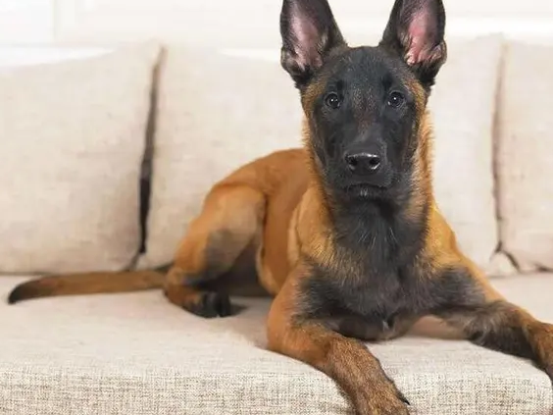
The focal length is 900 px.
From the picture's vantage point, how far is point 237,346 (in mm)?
2036

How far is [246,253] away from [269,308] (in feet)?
0.67

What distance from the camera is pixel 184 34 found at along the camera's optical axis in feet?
11.1

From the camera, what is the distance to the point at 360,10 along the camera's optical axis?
10.8ft

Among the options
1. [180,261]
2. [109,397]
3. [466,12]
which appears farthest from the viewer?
[466,12]

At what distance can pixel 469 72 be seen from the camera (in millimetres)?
2864

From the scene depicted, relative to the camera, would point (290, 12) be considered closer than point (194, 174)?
Yes

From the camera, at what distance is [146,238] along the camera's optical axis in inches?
117

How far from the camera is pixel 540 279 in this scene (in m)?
2.72

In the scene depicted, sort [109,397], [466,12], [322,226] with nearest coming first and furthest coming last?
[109,397]
[322,226]
[466,12]

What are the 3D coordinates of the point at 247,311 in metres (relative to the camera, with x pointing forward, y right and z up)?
(2.58, -0.08, -0.30)

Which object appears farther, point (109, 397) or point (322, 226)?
point (322, 226)

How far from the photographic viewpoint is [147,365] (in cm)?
185

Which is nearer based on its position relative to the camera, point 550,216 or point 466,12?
point 550,216

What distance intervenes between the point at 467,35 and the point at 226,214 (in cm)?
125

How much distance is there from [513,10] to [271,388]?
205cm

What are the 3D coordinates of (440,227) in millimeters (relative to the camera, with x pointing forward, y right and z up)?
(2246, 413, -49)

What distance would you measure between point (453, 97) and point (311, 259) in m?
0.93

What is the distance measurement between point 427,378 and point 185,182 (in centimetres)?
132

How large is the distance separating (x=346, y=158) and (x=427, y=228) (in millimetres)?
367

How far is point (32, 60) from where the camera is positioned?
11.3 feet

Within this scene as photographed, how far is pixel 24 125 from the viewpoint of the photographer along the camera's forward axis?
9.54ft

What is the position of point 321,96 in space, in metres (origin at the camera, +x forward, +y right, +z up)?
(2.17, 0.11, 0.27)
